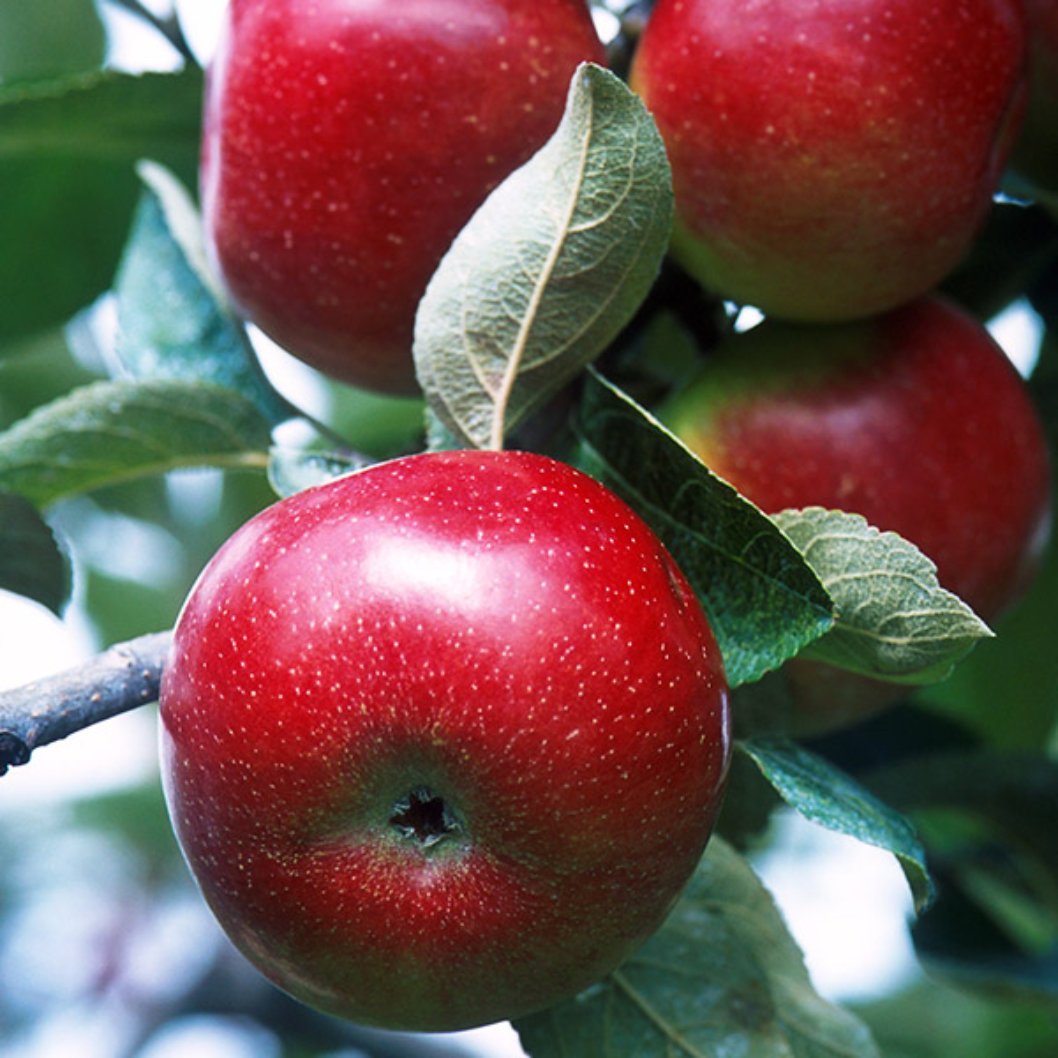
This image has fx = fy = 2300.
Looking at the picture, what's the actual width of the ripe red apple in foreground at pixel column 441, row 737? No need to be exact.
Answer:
Approximately 0.08 m.
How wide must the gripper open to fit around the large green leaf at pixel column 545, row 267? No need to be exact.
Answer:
It measures about 0.03 m.
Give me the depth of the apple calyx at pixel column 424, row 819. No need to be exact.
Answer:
It's roughly 0.31 m from the lens.
